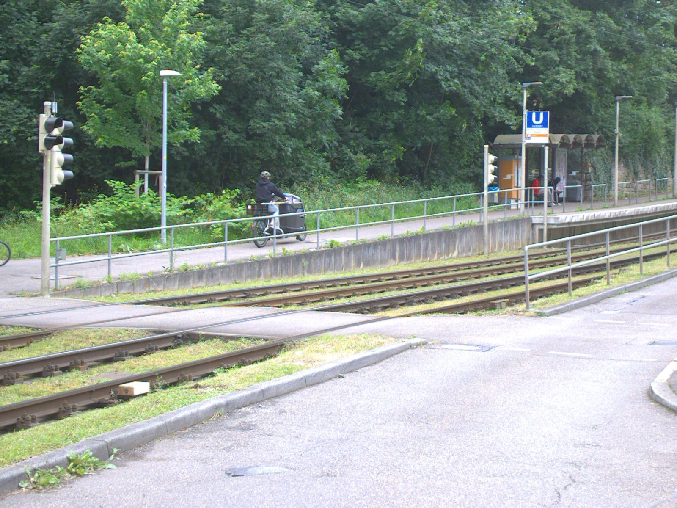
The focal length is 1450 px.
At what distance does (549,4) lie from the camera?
5470cm

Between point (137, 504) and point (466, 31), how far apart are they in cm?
4163

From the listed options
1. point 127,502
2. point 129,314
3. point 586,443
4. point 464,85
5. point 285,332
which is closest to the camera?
point 127,502

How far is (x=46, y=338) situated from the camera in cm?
1816

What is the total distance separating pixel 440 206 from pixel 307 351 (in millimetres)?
30835

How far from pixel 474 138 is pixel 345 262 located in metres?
20.9

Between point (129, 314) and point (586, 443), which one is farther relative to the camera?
point (129, 314)

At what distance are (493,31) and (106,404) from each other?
38.4 metres

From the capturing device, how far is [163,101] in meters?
36.4

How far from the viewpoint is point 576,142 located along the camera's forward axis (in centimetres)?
5462

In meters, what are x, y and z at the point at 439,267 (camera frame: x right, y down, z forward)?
(2.42, 0.33, 34.68)

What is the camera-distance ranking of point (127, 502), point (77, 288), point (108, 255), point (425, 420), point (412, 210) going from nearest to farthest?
point (127, 502), point (425, 420), point (77, 288), point (108, 255), point (412, 210)

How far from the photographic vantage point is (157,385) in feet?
42.9

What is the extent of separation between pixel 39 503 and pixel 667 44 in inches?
2387

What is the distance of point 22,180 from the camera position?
40221mm

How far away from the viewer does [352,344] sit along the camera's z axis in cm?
1585

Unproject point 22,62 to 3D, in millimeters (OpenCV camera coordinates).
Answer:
(-8778, -5265, 40386)

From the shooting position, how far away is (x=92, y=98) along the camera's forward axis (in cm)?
4335

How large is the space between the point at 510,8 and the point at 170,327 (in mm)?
34638

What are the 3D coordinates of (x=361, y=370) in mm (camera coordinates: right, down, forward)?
(223, 1135, 14191)

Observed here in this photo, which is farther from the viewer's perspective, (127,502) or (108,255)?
(108,255)

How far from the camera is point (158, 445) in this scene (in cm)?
979

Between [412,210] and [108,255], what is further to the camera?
[412,210]
